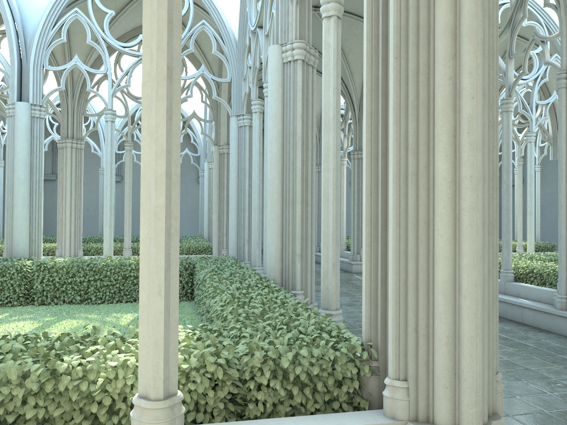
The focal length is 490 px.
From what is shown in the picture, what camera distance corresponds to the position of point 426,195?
9.16ft

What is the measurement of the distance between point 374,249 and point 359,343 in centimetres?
64

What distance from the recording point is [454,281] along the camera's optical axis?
2710 mm

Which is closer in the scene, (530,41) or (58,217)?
(530,41)

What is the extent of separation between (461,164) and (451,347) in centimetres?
101

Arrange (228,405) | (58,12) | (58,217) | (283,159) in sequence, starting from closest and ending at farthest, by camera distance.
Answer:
(228,405) < (283,159) < (58,12) < (58,217)

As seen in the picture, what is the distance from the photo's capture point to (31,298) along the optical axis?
937 cm

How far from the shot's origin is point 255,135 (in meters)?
9.56

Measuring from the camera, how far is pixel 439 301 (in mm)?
2722

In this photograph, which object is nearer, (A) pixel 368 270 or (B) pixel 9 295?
(A) pixel 368 270

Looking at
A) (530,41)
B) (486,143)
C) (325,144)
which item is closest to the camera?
(486,143)

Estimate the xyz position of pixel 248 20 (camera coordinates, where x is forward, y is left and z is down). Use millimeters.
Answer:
(9813, 692, -3845)

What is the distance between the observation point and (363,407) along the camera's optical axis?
10.4ft

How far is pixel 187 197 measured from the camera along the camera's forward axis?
27.9 metres

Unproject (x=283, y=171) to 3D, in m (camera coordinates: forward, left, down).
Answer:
(6.54, 0.00, -0.54)

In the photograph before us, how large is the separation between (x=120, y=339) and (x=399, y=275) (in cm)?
192

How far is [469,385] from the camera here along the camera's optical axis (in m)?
2.63

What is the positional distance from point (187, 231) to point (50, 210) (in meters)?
7.31

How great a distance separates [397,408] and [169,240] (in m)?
1.60

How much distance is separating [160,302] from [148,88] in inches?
43.5

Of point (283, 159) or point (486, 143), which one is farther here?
point (283, 159)

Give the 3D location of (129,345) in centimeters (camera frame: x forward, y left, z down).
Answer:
(308, 97, 84)

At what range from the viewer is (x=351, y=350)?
10.5 ft
